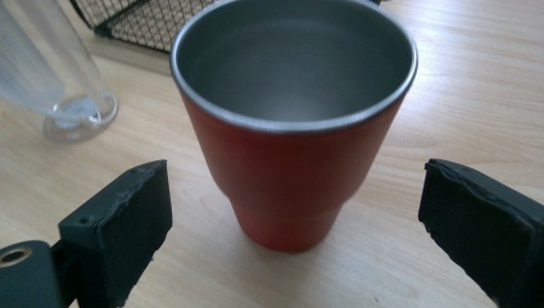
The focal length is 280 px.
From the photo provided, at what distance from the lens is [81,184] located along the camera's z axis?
0.23 meters

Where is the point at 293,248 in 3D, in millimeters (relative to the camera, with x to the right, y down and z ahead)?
(14, 62, 182)

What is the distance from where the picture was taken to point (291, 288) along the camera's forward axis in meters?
0.18

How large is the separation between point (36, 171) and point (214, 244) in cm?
17.9

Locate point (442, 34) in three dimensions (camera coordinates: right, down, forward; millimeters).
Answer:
(211, -148, 343)

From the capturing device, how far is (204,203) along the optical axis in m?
0.22

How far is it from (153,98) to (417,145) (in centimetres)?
25.9

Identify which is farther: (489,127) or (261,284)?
(489,127)

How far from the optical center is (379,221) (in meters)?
0.20

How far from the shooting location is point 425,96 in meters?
0.28

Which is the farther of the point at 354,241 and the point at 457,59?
the point at 457,59

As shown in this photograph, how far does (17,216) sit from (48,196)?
23mm

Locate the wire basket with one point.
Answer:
(137, 21)

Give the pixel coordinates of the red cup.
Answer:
(291, 128)

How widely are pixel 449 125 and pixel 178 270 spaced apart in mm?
256

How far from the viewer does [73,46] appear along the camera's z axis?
22.2 centimetres

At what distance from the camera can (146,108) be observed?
281mm

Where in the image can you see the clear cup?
(45, 71)

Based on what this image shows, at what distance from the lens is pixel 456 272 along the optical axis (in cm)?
17.8

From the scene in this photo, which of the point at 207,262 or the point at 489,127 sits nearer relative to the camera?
the point at 207,262
